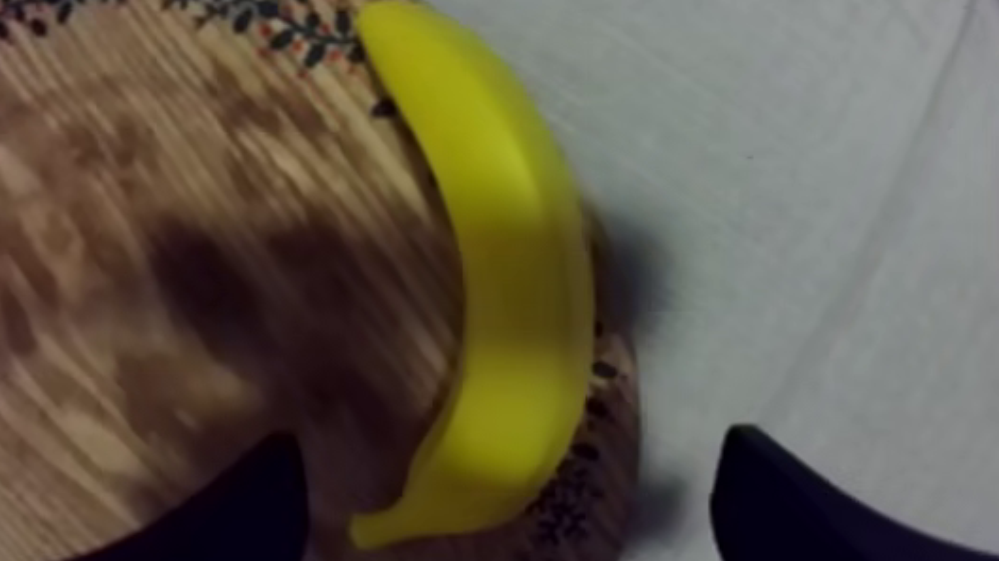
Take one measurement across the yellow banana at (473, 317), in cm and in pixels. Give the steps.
Real span ≈ 14.2 cm
Endpoints: (470, 531), (478, 38)
Span in pixels = sqrt((478 - 470)^2 + (531 - 38)^2) = 493 px
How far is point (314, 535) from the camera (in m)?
0.23
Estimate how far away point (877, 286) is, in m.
0.23
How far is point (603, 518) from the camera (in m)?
0.22
